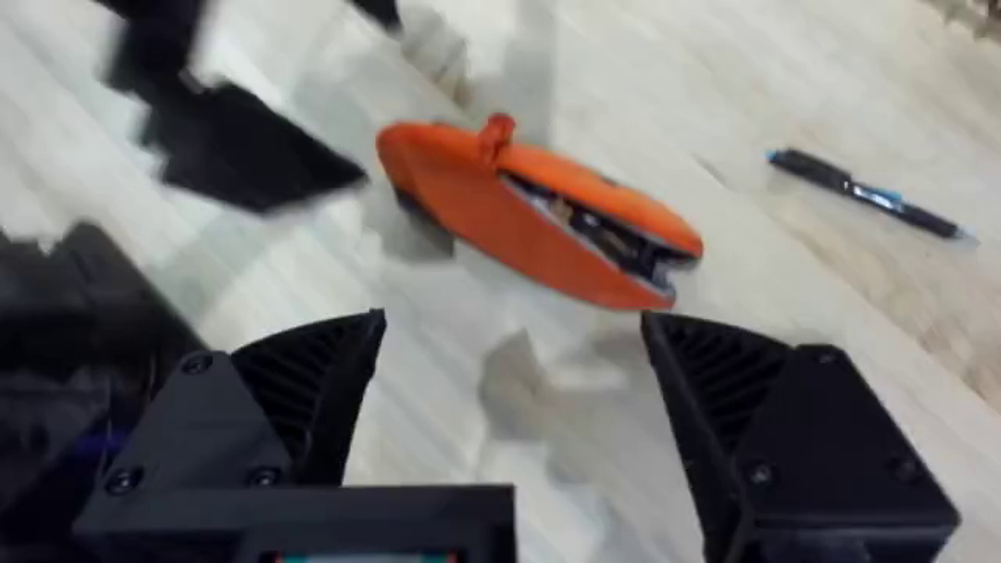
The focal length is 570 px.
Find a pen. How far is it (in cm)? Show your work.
Position in the image: (861, 191)
Edges: (772, 152), (967, 234)
Size in pixels = √((967 - 772)² + (234 - 152)²) = 212 px
Real size ≈ 14.2 cm
Distance = focal length · real size / size in pixels = 570 · 14.2 / 212 = 38.2 cm
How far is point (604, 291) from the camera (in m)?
0.390
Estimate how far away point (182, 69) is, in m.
0.249
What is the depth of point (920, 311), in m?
0.393
